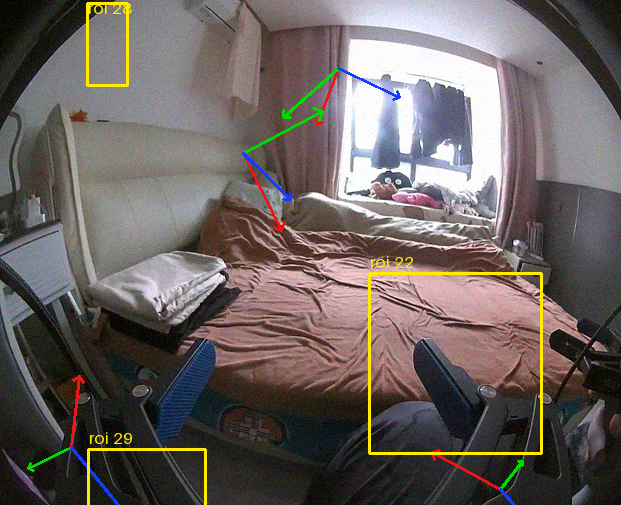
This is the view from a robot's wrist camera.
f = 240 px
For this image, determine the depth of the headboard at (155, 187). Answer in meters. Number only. 0.828
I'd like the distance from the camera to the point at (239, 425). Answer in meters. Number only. 0.439
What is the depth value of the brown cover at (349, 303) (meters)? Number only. 0.681
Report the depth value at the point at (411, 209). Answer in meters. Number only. 1.804
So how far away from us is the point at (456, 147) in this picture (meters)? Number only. 1.806
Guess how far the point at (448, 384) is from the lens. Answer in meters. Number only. 0.072
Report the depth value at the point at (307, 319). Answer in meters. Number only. 0.586
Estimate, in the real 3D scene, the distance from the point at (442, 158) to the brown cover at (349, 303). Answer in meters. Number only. 2.243
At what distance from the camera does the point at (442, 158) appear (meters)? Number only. 2.033
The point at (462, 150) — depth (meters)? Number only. 1.769
